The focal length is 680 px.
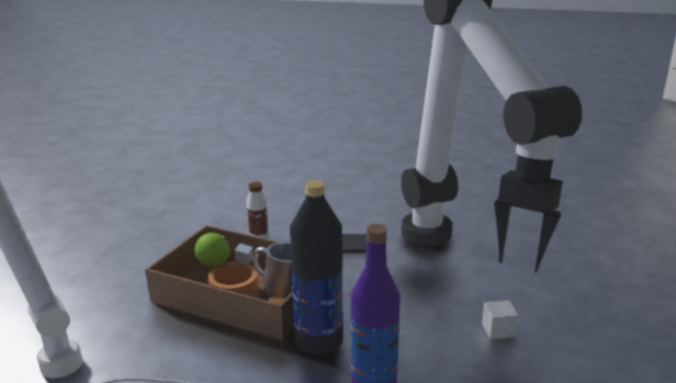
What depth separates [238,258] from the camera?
4.501 ft

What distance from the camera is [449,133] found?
1423 mm

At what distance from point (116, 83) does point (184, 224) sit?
1.276 m

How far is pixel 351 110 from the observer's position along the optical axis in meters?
2.401

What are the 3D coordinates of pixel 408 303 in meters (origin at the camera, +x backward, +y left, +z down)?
(-1.331, -0.140, 0.221)

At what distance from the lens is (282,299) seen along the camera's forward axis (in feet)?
4.252

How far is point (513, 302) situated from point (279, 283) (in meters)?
0.462

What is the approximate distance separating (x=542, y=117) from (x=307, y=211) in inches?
16.39

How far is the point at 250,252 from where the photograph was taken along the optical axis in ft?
4.496

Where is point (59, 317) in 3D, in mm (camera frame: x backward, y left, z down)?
(-1113, 450, 205)

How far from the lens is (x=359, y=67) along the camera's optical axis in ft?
9.553

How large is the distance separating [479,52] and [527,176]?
24.2 centimetres

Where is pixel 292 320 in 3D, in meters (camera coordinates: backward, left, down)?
(-1.253, 0.084, 0.239)

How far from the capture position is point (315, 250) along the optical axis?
1.103m

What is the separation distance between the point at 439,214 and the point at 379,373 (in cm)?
55.9

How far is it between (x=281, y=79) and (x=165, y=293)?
1.574 metres

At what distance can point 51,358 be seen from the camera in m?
1.143

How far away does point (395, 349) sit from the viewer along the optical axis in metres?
1.051
